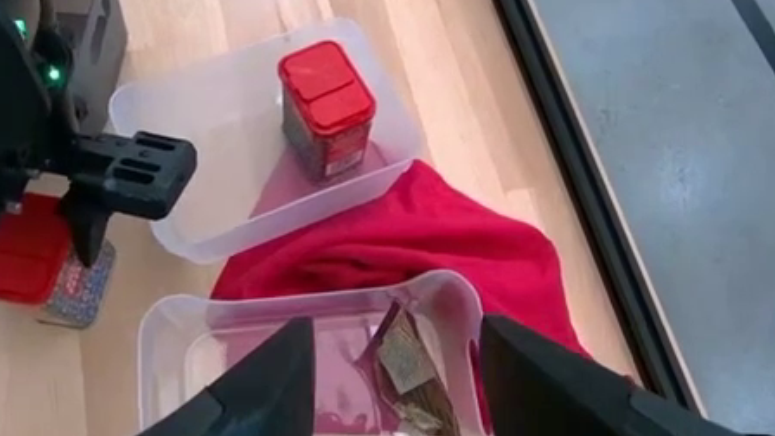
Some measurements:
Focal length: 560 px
Measured left/right from the fingertips, the red cloth at pixel (397, 241) sits 1 inch right.
The camera is separated from the red cloth at pixel (397, 241) by 15 inches.
